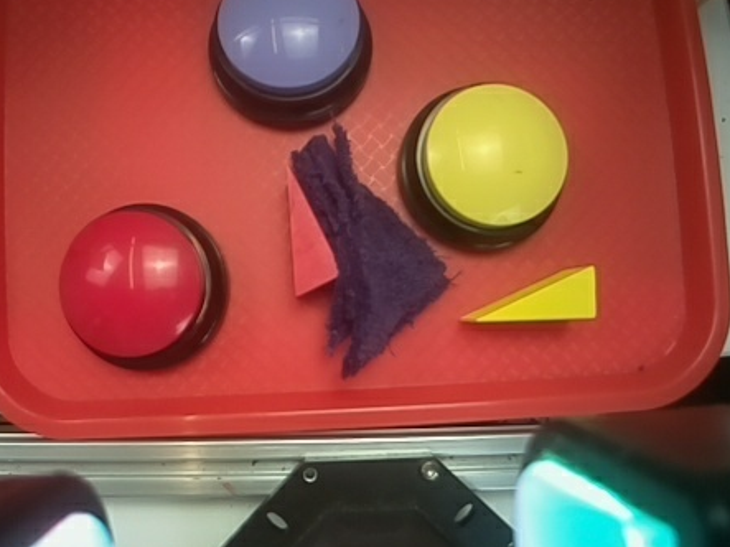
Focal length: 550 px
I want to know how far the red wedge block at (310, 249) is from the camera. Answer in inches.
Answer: 10.3
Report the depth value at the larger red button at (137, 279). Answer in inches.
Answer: 9.6
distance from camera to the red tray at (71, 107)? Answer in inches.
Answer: 11.2
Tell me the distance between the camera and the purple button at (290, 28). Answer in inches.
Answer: 10.5
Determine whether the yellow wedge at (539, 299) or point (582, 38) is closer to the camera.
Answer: yellow wedge at (539, 299)
